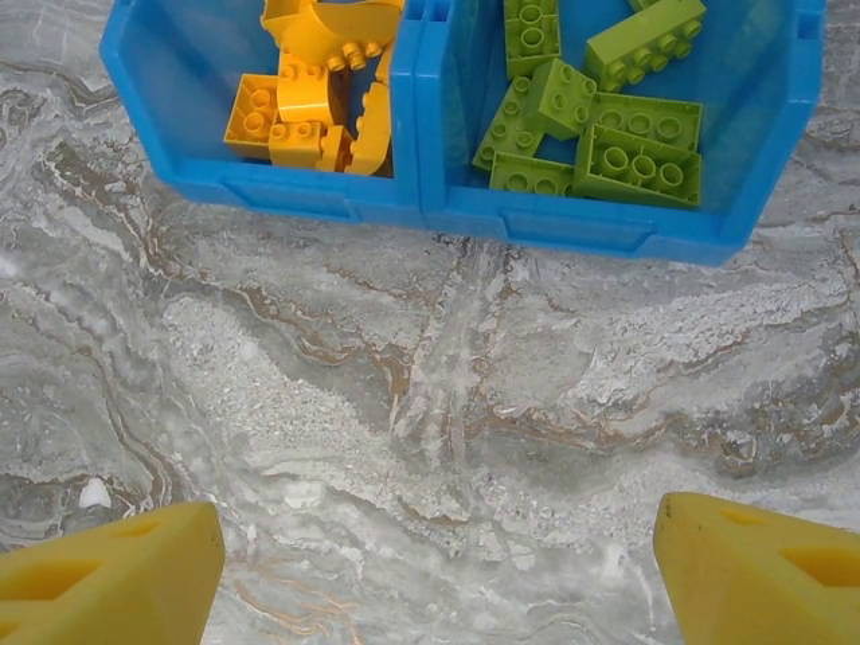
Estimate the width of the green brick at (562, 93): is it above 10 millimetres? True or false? True
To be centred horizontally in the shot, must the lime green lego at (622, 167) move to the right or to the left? Left
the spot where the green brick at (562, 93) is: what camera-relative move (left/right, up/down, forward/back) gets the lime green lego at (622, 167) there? 27 millimetres to the left / 45 millimetres up / 16 millimetres forward
